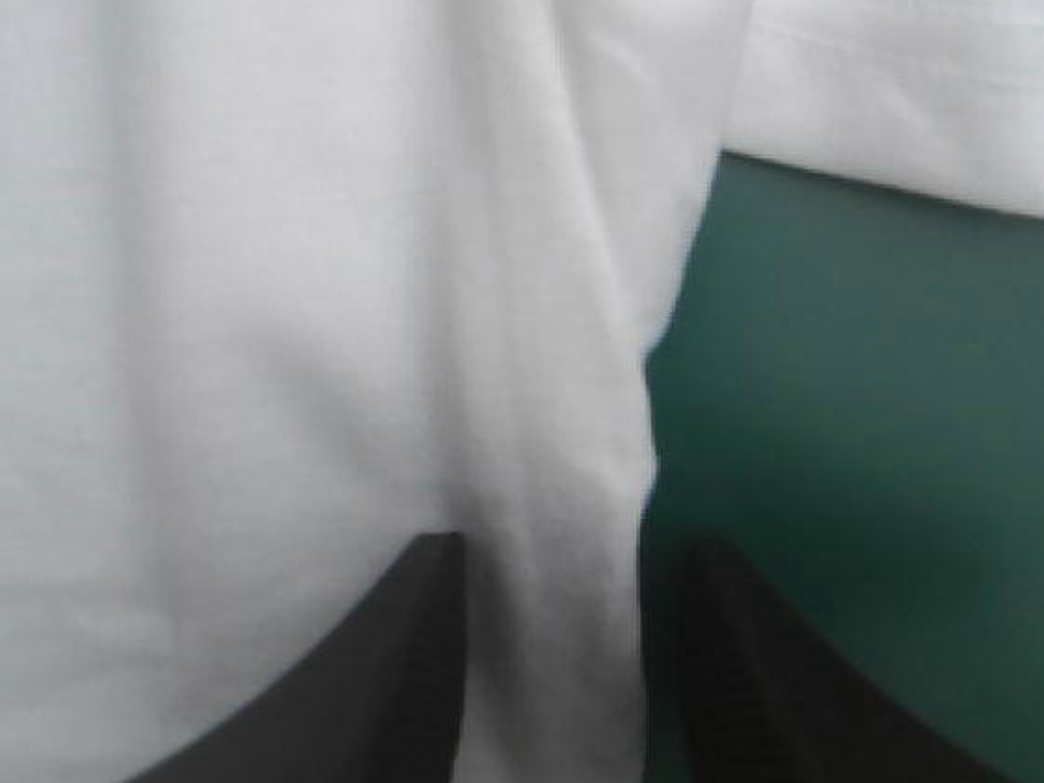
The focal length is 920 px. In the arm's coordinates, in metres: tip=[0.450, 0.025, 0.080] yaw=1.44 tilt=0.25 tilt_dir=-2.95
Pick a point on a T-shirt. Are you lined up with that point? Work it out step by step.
T-shirt: at (332, 227)
Spot straight below the gripper: (574, 601)
Error right in the picture ~ -0.033 m
Error up in the picture ~ 0.049 m
Picture right, in the arm's axes = (cos(yaw), sin(yaw)) = (cos(1.44), sin(1.44)) = (0.130, 0.991)
Picture up, in the arm's axes = (-sin(yaw), cos(yaw)) = (-0.991, 0.130)
Move = error right * picture right + error up * picture up = -0.033 * (0.130, 0.991) + 0.049 * (-0.991, 0.130) = (-0.053, -0.026) m
Goal = tip + move = (0.450, 0.025) + (-0.053, -0.026) = (0.397, -0.001) m
Length of the move = sqrt((-0.053)**2 + (-0.026)**2) = 0.059 m
Lined up (within 0.02 m)? 0.059 >= 0.02, so no
